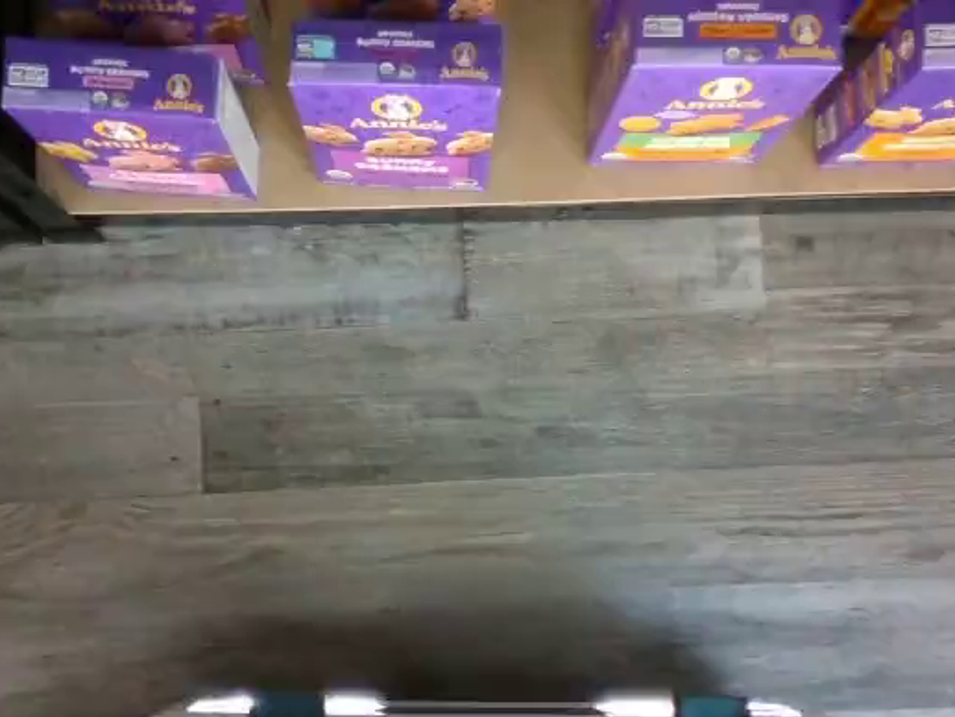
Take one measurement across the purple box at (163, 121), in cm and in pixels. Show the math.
Real span ≈ 17.2 cm
Endpoints: (9, 113), (250, 126)
Apparent span = sqrt((250 - 9)^2 + (126 - 113)^2) = 241 px
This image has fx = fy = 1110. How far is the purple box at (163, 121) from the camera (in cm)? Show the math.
Depth = focal length * real span / apparent span = 1110 * 17.2 / 241 = 79.2 cm
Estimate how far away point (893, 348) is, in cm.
98.7
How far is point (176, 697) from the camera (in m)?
0.962
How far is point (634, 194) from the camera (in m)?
0.931
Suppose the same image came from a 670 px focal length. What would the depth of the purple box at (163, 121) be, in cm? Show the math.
Depth = focal length * real span / apparent span = 670 * 17.2 / 241 = 47.8 cm
